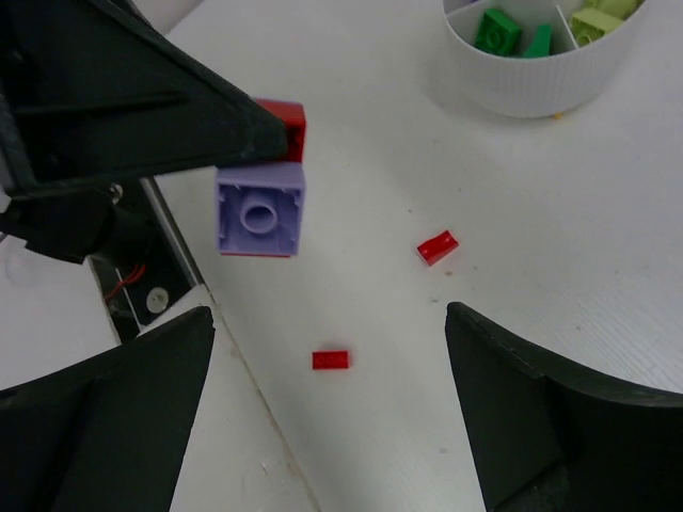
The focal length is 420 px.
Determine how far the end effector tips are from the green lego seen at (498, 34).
28.9 centimeters away.

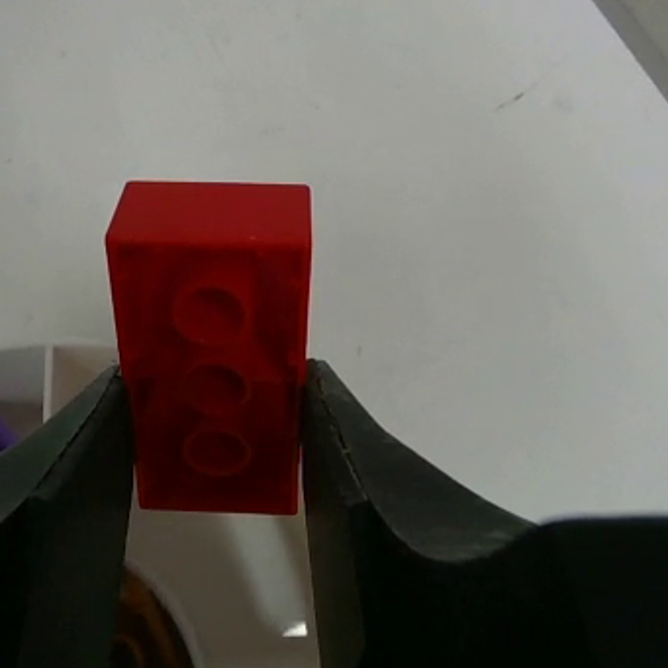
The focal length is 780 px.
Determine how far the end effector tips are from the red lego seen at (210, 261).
3.6 centimeters away.

